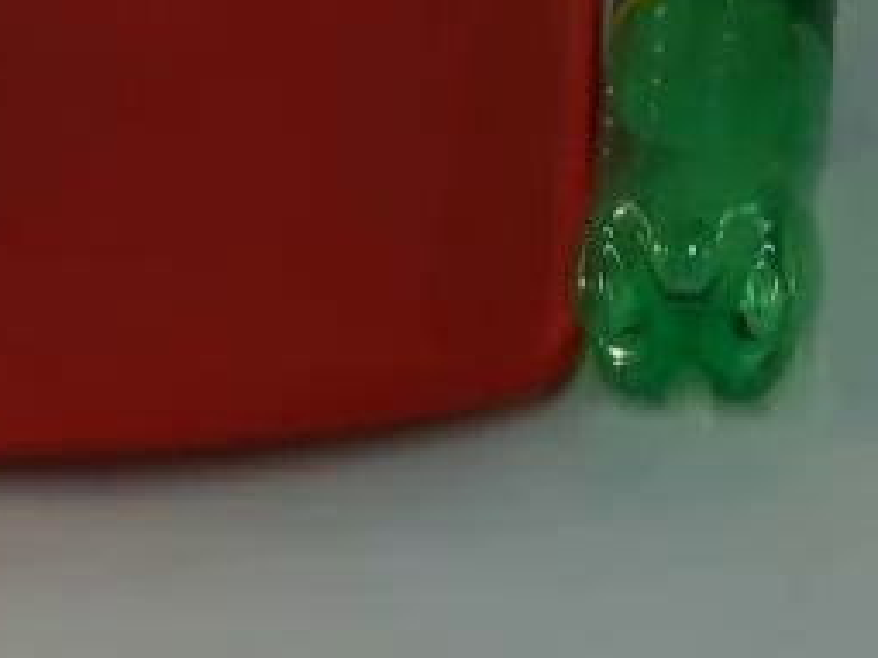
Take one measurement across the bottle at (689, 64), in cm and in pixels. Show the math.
Real size ≈ 5.6 cm
Endpoints: (608, 59), (828, 73)
Size in pixels = sqrt((828 - 608)^2 + (73 - 59)^2) = 220 px
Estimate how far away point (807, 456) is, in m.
0.50
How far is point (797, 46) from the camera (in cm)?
52.6
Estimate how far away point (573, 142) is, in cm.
57.6
